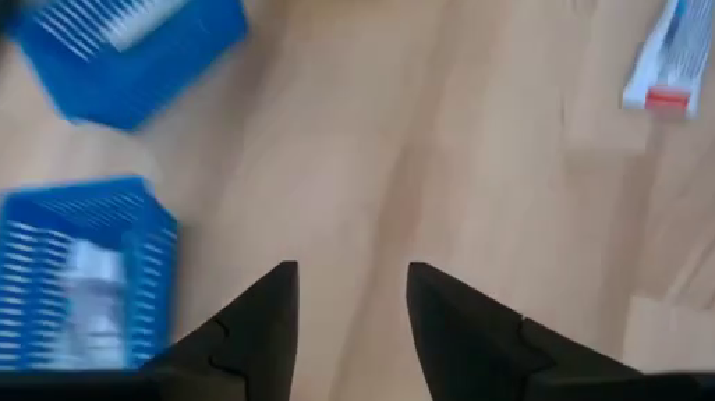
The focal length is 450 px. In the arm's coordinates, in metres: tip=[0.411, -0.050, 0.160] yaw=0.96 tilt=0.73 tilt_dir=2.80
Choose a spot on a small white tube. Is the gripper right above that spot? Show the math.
Small white tube: at (668, 73)
Going straight down, the gripper lands at: (399, 335)
Gap right in the picture ≈ 0.162 m
Gap up in the picture ≈ 0.139 m
Picture right, in the arm's axes = (cos(yaw), sin(yaw)) = (cos(0.96), sin(0.96)) = (0.574, 0.819)
Picture up, in the arm's axes = (-sin(yaw), cos(yaw)) = (-0.819, 0.574)
Move = gap right × picture right + gap up × picture up = 0.162 × (0.574, 0.819) + 0.139 × (-0.819, 0.574) = (-0.021, 0.212) m
New position = tip + move = (0.411, -0.050) + (-0.021, 0.212) = (0.390, 0.162) m
Length of the move = √((-0.021)² + 0.212²) = 0.213 m
Lined up (within 0.02 m)? 0.213 ≥ 0.02, so no
